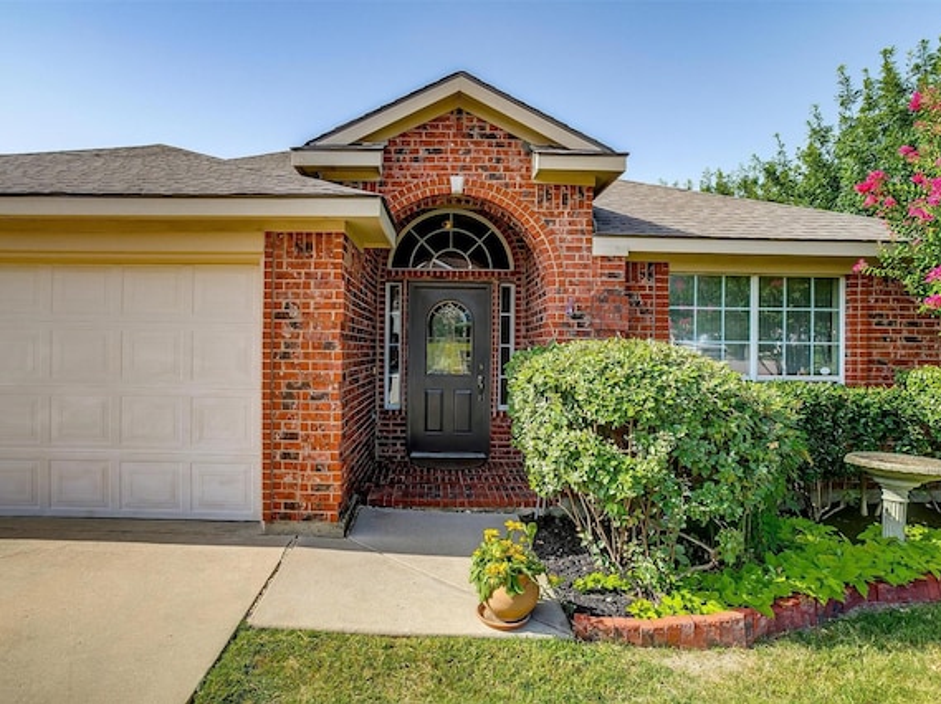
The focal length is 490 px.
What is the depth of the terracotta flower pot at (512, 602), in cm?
308.8
